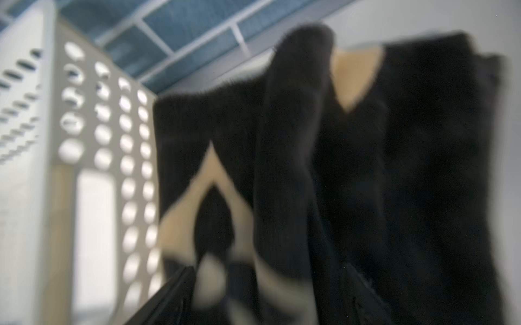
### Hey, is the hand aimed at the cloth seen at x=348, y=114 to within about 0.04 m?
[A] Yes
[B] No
[B]

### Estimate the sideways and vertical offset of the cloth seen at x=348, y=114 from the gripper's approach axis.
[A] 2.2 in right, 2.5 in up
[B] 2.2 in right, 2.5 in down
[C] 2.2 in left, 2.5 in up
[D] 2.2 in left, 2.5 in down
[A]

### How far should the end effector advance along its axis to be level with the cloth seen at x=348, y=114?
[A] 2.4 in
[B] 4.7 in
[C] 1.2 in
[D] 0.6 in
[A]

